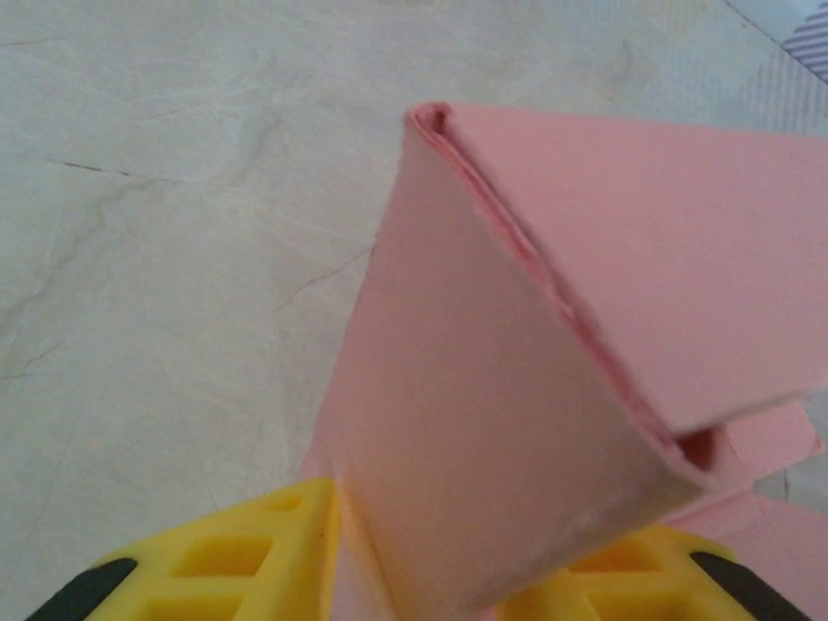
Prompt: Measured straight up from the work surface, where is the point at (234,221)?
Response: 0.0 inches

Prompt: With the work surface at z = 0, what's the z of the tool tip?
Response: 1.5 inches

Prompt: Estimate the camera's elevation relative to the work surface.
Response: 5.0 inches

